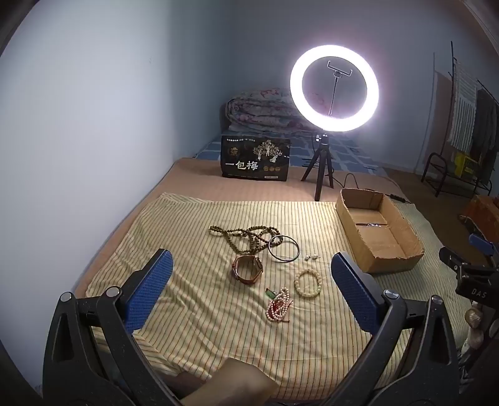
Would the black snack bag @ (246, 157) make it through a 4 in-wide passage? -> No.
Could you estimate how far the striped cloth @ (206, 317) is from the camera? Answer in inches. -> 10 in.
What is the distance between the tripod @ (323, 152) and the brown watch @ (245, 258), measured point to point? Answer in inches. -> 15 in.
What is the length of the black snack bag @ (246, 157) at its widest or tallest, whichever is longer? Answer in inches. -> 9 in.
